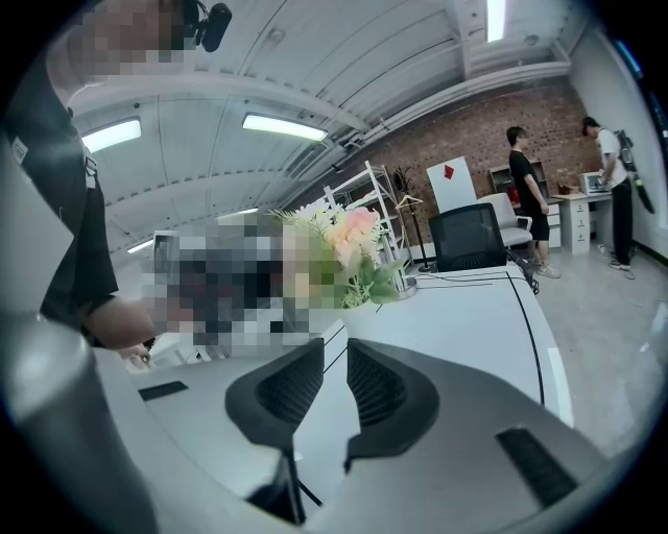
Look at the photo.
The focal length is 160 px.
So how far away from us is the spot at pixel 447,240 in this picture?
~98 cm.

Estimate the camera's range to the spot at pixel 332,149.
~258 cm.

The spot at pixel 471,174 vs the spot at pixel 208,141: how much deeper into the scene is the first?
~39 cm.

What's the straight distance from the spot at pixel 447,240 over to the spot at pixel 431,165?
~202 cm.

Depth reading at the spot at pixel 428,268?
~243 cm.

Work out how far the spot at pixel 377,199 is from the camera's viewpoint.
~276 cm.

What depth does the camera see the spot at pixel 431,165 at?
~213 cm.

Based on this photo, what's the distance between the spot at pixel 377,199 and the spot at pixel 332,149?
~128 cm.

